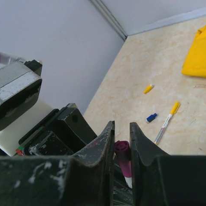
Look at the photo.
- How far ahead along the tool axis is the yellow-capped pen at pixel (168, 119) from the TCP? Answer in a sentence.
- To be level with the yellow-capped pen at pixel (168, 119), the gripper must still advance 19.0 centimeters.
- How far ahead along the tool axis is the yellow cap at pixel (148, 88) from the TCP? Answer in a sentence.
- To be level with the yellow cap at pixel (148, 88), the gripper must still advance 33.4 centimeters.
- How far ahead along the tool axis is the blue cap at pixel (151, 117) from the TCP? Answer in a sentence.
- To be level with the blue cap at pixel (151, 117), the gripper must still advance 21.5 centimeters.
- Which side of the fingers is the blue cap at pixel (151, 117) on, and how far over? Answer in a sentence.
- In the left-right direction, the blue cap at pixel (151, 117) is displaced from the claw by 7.5 centimeters right.
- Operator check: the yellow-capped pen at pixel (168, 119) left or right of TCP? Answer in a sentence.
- The side of the gripper that the yellow-capped pen at pixel (168, 119) is on is the right.
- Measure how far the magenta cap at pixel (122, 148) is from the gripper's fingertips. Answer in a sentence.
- Measured at the fingertips, my distance to the magenta cap at pixel (122, 148) is 2.5 centimeters.
